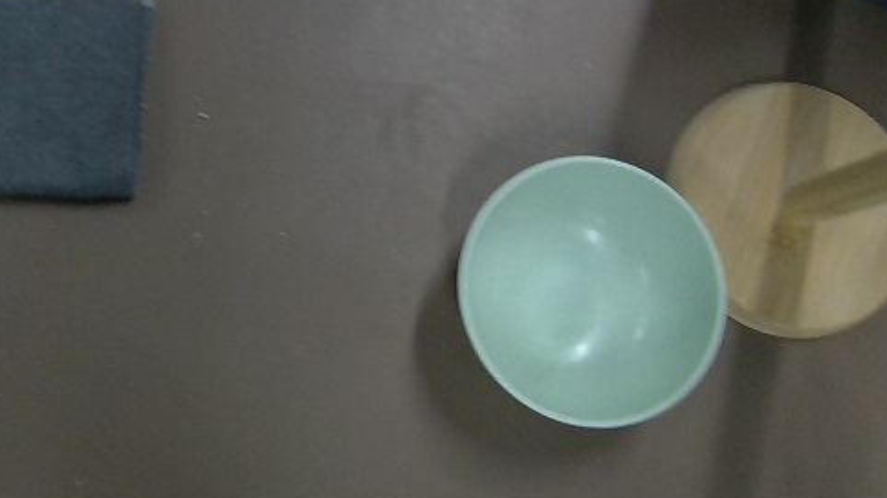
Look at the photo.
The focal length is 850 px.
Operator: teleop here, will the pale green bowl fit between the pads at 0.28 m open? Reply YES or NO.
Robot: YES.
